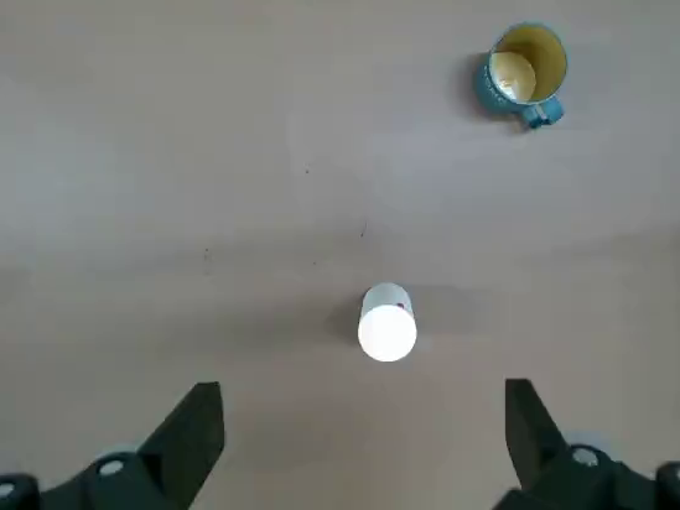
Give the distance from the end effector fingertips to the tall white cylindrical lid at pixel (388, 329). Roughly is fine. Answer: Around 33 centimeters
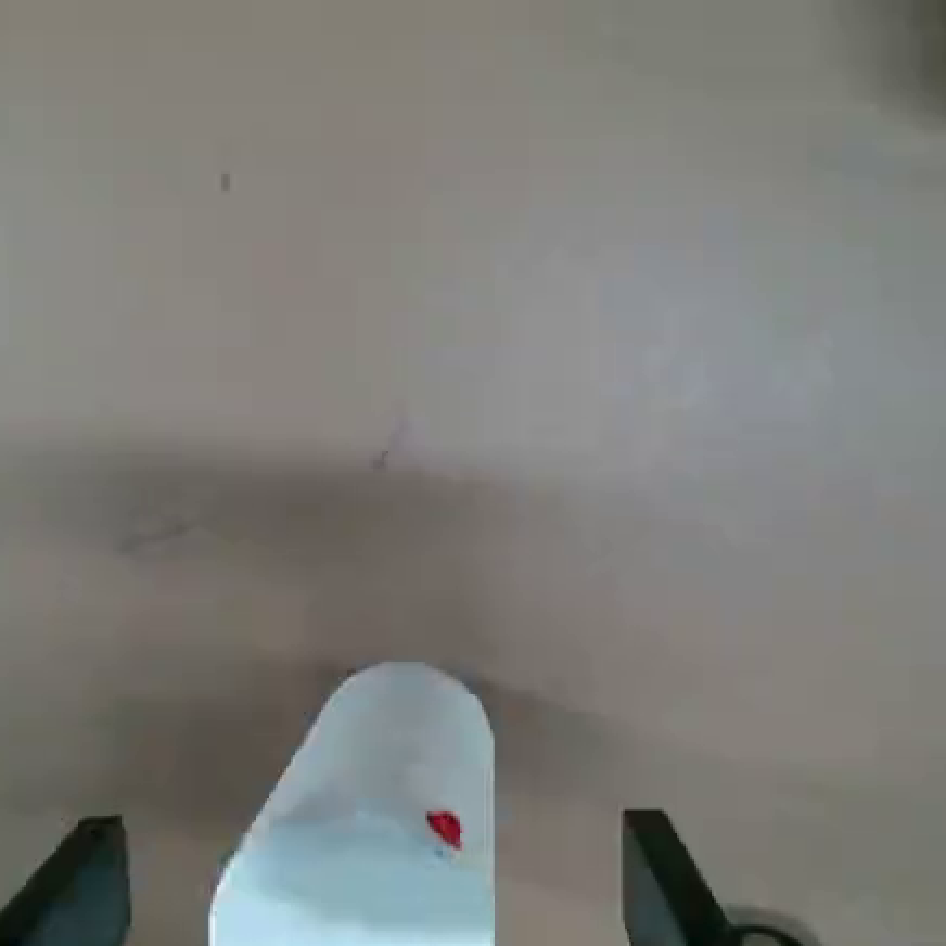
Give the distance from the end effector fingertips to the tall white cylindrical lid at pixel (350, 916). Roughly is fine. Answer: Around 3 centimeters
